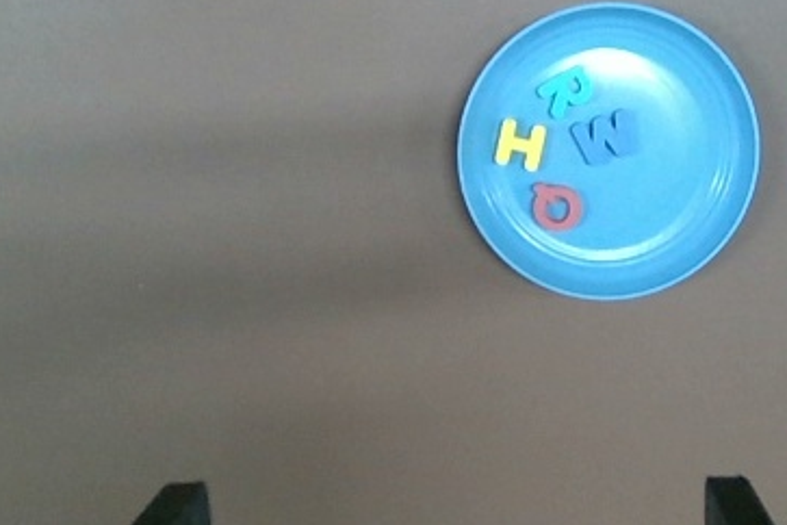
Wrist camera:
Hand cam up/down from the tool axis for the blue plate at (610, 150) ... up
L/R offset from the fingertips to the blue plate at (610, 150) (mm) ... right: 78
the blue plate at (610, 150) offset from fingertips along pointing direction (mm) ... 407
